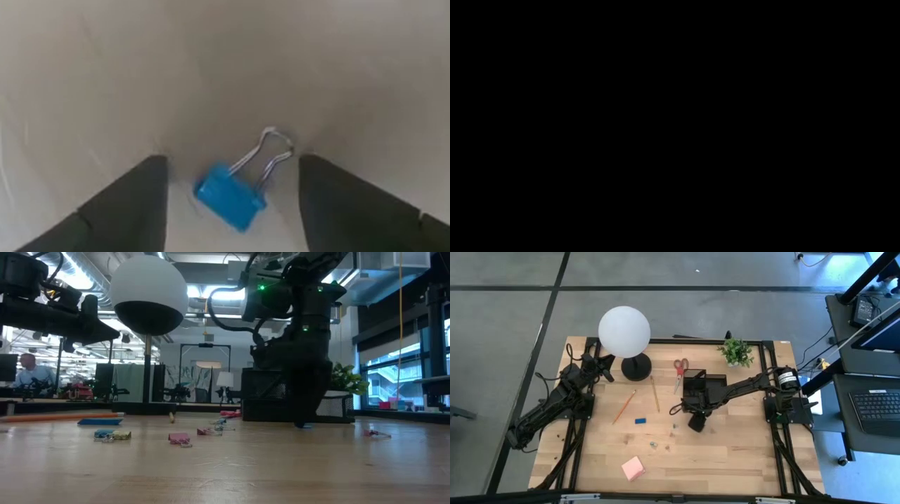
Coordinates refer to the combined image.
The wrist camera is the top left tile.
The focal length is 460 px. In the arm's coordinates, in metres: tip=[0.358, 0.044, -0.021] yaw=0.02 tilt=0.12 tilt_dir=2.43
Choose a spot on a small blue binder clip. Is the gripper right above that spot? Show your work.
Small blue binder clip: pixel (233, 195)
Where the gripper would land: (239, 183)
Offset right in the image ≈ -0.002 m
Offset up in the image ≈ 0.003 m
Image right, in the arm's axes = (cos(yaw), sin(yaw)) = (cos(0.02), sin(0.02)) = (1.000, 0.020)
Image up, in the arm's axes = (-sin(yaw), cos(yaw)) = (-0.020, 1.000)
Move = offset right * image right + offset up * image up = -0.002 * (1.000, 0.020) + 0.003 * (-0.020, 1.000) = (-0.002, 0.003) m
Goal = tip + move = (0.358, 0.044) + (-0.002, 0.003) = (0.356, 0.047) m
Distance to move = sqrt((-0.002)^2 + 0.003^2) = 0.004 m
Lined up (within 0.02 m)? 0.004 < 0.02, so yes
